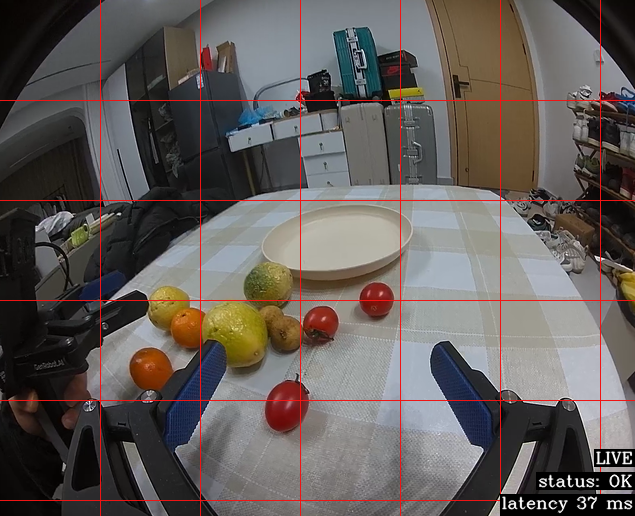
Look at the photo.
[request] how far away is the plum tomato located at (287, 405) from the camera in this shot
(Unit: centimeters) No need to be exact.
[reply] About 12 centimetres
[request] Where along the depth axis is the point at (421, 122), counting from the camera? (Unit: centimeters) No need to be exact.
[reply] About 144 centimetres
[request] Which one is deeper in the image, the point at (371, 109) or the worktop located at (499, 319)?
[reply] The point at (371, 109)
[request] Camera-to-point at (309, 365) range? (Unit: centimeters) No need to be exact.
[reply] About 17 centimetres
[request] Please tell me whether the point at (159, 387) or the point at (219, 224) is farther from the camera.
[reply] The point at (219, 224)
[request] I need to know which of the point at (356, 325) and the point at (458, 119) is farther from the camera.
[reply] The point at (458, 119)
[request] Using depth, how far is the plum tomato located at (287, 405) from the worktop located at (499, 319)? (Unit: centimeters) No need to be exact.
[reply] About 19 centimetres
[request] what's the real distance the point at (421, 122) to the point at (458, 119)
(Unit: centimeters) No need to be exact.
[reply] About 72 centimetres
